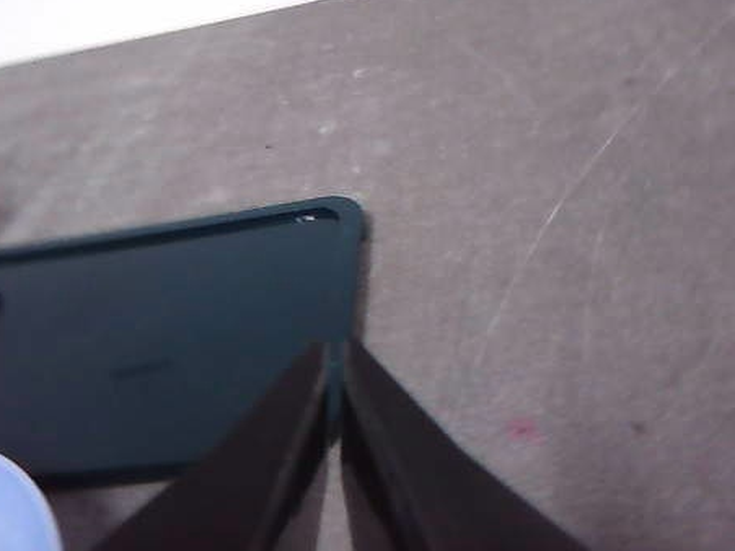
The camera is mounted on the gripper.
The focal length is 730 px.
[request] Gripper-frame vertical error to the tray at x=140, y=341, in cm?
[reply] 12.0 cm down
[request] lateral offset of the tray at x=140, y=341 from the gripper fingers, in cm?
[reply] 8.9 cm to the left
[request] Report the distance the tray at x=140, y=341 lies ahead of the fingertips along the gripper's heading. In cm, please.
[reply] approximately 18.8 cm
